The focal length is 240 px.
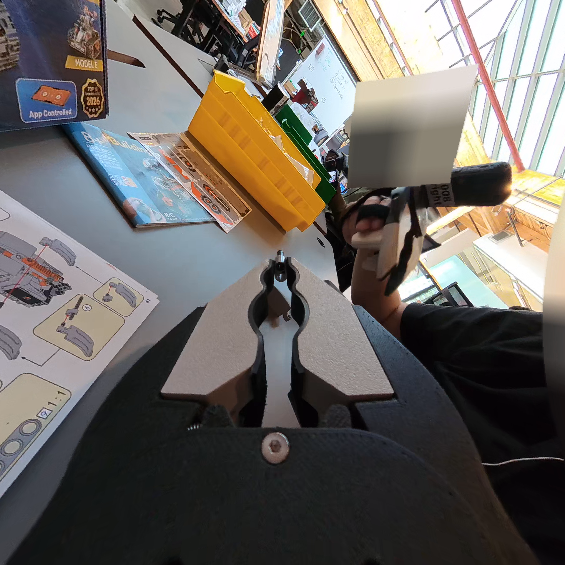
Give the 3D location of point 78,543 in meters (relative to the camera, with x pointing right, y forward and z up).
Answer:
(-0.033, 0.039, -0.043)

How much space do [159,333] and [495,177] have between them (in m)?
0.358

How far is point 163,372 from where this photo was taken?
7.0 cm

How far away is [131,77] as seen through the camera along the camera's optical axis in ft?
1.220

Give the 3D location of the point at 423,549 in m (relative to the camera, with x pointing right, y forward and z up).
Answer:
(0.023, 0.038, -0.043)

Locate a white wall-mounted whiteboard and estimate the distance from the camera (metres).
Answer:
(324, 82), 3.114 metres

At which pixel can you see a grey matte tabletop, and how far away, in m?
(171, 263), 0.233 m

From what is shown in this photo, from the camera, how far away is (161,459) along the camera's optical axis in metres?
0.049

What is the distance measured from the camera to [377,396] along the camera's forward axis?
64 mm

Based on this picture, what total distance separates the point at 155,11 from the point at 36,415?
5408 millimetres

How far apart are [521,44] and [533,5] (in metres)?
0.494

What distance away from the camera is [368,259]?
1.031 ft

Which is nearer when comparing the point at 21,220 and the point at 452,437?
the point at 452,437

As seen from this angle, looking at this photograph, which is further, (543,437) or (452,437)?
(543,437)

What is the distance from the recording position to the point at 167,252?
23.7 centimetres

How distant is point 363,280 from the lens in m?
0.404

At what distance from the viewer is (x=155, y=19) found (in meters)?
3.201

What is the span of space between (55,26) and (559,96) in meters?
7.520
